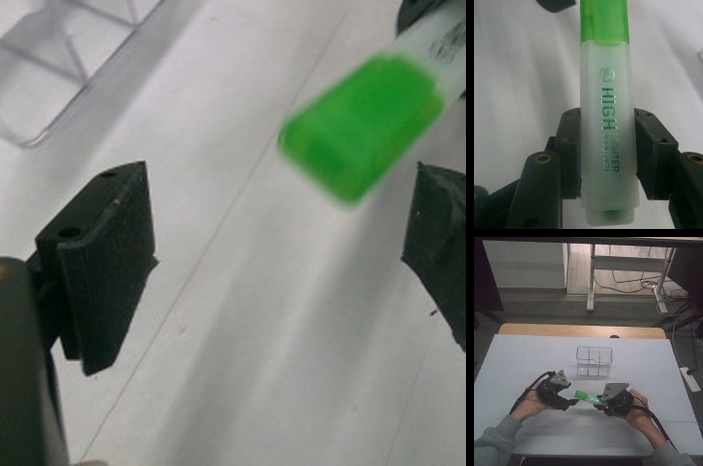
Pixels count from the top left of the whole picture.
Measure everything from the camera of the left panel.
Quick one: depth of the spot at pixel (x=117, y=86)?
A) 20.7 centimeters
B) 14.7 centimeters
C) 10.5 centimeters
A) 20.7 centimeters
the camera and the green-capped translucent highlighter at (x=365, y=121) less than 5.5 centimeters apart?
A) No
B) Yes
A) No
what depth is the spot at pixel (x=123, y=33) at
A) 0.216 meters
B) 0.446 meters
A) 0.216 meters
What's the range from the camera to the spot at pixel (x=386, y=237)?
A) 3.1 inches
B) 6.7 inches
B) 6.7 inches
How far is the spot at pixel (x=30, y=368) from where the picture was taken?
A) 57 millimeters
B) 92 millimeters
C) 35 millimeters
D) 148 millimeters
A) 57 millimeters
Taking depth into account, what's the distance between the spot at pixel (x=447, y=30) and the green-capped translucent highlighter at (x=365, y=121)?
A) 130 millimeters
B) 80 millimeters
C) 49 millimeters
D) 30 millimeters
C) 49 millimeters
